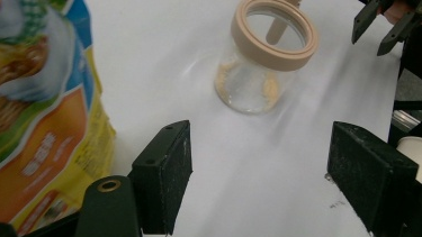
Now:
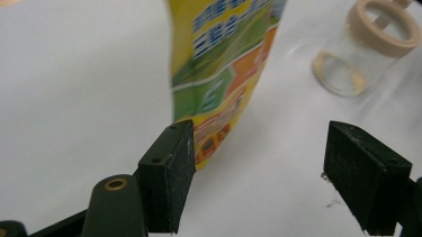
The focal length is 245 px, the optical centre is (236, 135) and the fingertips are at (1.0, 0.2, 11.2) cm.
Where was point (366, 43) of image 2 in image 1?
[256, 61]
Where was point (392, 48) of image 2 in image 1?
[286, 62]
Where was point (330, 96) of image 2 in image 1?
[239, 116]
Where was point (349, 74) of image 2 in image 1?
[261, 85]
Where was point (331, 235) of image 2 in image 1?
out of view
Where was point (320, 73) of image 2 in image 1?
[223, 92]
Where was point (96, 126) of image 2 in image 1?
out of view
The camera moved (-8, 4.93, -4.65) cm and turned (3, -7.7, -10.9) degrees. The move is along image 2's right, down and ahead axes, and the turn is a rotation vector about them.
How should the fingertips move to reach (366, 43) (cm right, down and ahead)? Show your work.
Match in image 1: (256, 61)
Lens distortion: small
Without the rotation = (256, 61) rotated by (-3, 7.7, 10.9) degrees = (302, 81)
Shift in x = 302 - 366 = -64 px
Pixels from centre = 302 - 236 = 66 px
Depth = (focal length * move right - pixels from centre * move ahead) / shift = (245 * (-8) - 66 * (-4.65)) / (-64) = (-1960 - (-306.9)) / (-64) = -1653.1 / (-64) = 25.8 cm
Right of the camera: about 13.8 cm
Down from the camera: about -9.8 cm
From the fingertips = (right, down, depth) - fingertips = (13.8, -9.8, 25.8) - (1.0, 0.2, 11.2) = (12.8, -10.0, 14.6) cm
If I closed now, would that point be between the fingertips? no
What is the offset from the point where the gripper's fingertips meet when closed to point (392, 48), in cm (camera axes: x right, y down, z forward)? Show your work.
Match in image 1: (286, 62)
Lens distortion: small
Without the rotation = (286, 62) rotated by (-3, 7.7, 10.9) degrees = (333, 87)
Shift in x = 333 - 392 = -59 px
Pixels from centre = 333 - 236 = 97 px
Depth = (focal length * move right - pixels from centre * move ahead) / shift = (245 * (-8) - 97 * (-4.65)) / (-59) = (-1960 - (-451.05)) / (-59) = -1508.95 / (-59) = 25.6 cm
Right of the camera: about 16.5 cm
Down from the camera: about -9.1 cm
From the fingertips = (right, down, depth) - fingertips = (16.5, -9.1, 25.6) - (1.0, 0.2, 11.2) = (15.5, -9.3, 14.4) cm
If I closed now, would that point be between the fingertips? no
